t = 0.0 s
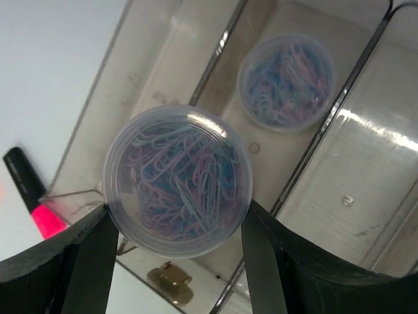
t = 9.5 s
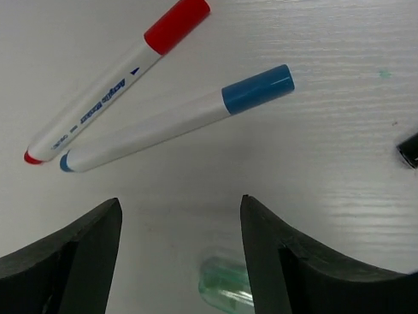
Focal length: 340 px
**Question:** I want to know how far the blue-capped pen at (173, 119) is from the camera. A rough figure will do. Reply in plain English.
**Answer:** The camera is separated from the blue-capped pen at (173, 119) by 0.16 metres.

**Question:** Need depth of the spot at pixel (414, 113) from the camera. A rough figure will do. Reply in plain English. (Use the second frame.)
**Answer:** The range from the camera to the spot at pixel (414, 113) is 0.15 metres.

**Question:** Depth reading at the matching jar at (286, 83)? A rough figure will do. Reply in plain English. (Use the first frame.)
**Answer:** The matching jar at (286, 83) appears at a camera distance of 0.25 metres.

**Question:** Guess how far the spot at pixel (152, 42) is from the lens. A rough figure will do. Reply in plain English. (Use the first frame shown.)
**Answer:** The estimated depth of the spot at pixel (152, 42) from the camera is 0.30 metres.

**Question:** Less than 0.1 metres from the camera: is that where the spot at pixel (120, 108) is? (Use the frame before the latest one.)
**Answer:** No.

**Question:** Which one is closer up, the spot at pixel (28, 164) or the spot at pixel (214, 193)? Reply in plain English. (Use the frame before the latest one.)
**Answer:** Between the spot at pixel (28, 164) and the spot at pixel (214, 193), the one that comes first in depth is the spot at pixel (214, 193).

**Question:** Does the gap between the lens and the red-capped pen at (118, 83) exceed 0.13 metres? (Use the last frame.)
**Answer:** Yes.

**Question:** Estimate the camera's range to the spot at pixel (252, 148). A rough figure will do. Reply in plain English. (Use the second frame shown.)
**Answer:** Along the camera's viewing axis, the spot at pixel (252, 148) is 0.16 metres out.

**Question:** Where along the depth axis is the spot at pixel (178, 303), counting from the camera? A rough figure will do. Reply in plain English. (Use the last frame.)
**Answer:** Relative to the camera, the spot at pixel (178, 303) sits at a depth of 0.19 metres.

